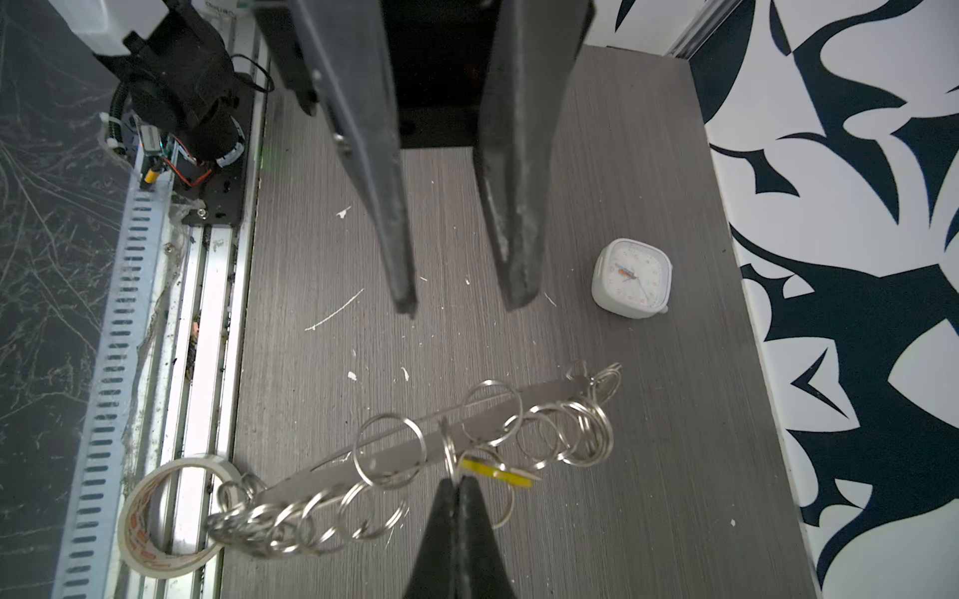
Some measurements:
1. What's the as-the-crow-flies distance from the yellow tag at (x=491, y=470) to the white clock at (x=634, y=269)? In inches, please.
16.7 inches
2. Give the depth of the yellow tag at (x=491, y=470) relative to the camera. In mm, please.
108 millimeters
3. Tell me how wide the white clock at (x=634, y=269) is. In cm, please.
9.8 centimeters
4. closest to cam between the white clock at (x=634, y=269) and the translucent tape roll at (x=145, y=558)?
the translucent tape roll
